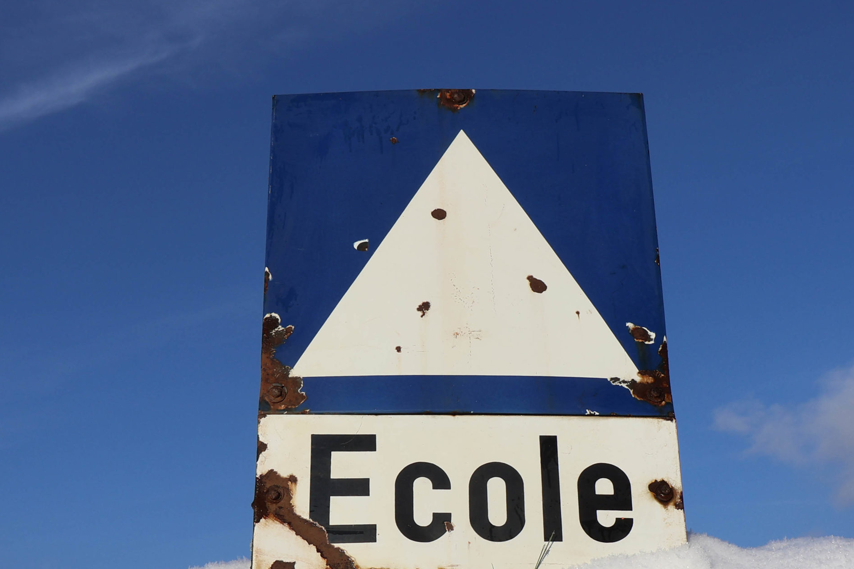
What's the camera's distance to the white lower panel at x=468, y=490 in m? Answer in a sentence.
Answer: It's roughly 1.67 m from the lens.
